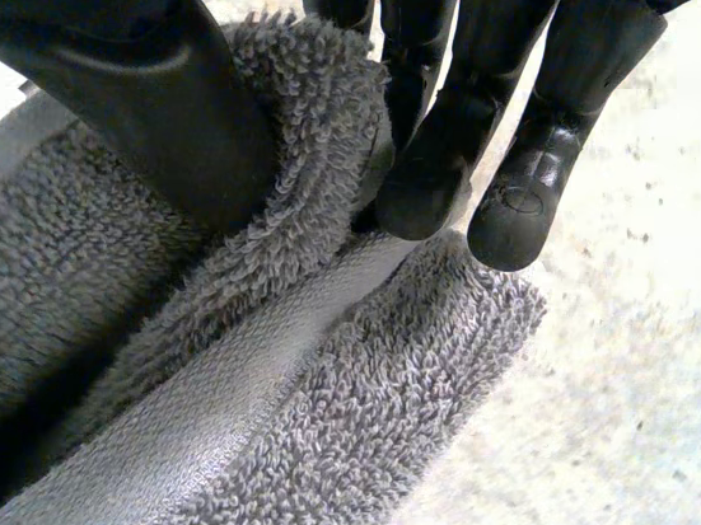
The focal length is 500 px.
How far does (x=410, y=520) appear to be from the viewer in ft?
1.850

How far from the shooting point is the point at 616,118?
578mm

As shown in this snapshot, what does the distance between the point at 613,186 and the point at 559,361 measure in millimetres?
207

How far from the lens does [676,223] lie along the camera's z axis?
541mm

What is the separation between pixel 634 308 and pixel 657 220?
10.0 cm

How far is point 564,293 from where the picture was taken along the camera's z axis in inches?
22.05

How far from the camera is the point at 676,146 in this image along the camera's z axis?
0.553m

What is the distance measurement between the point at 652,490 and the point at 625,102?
1.390 feet

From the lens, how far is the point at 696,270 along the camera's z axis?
0.528m

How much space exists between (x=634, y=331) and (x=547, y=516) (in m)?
0.219

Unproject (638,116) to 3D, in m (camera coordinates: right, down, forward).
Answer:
(0.327, -0.167, 0.570)

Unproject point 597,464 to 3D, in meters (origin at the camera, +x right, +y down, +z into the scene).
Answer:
(0.260, 0.213, 0.523)

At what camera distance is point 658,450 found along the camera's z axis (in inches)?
20.09

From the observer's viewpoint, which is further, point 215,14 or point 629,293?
point 215,14

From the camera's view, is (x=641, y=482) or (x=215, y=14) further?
(x=215, y=14)

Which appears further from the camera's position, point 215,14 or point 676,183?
point 215,14

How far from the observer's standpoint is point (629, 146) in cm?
56.8

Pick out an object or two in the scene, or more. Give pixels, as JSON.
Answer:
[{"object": "towel", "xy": [275, 437]}]
